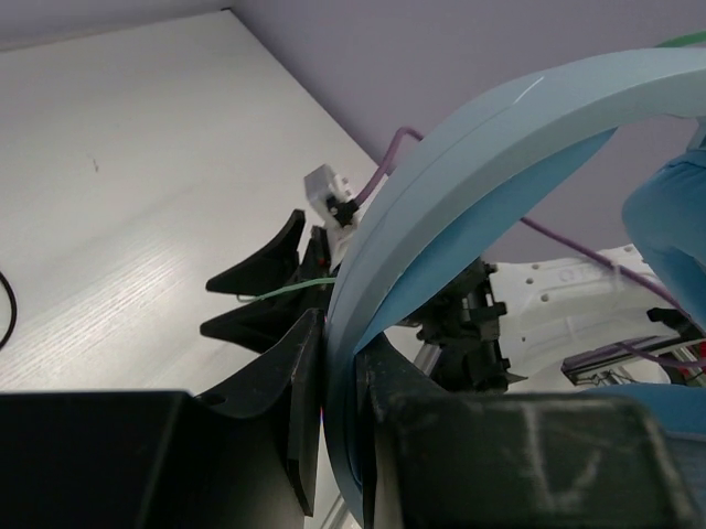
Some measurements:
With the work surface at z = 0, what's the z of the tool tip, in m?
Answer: 0.394 m.
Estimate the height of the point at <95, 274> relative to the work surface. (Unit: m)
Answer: 0.000 m.
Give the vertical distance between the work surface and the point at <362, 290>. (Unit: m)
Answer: 0.439 m.
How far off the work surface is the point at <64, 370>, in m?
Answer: 0.000 m.
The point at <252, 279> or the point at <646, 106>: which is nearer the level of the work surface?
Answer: The point at <252, 279>.
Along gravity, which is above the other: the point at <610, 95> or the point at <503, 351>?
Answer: The point at <610, 95>.
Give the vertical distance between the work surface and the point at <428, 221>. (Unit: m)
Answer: 0.458 m.
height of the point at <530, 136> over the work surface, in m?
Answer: 0.481 m.
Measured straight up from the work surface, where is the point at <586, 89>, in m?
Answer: 0.491 m.
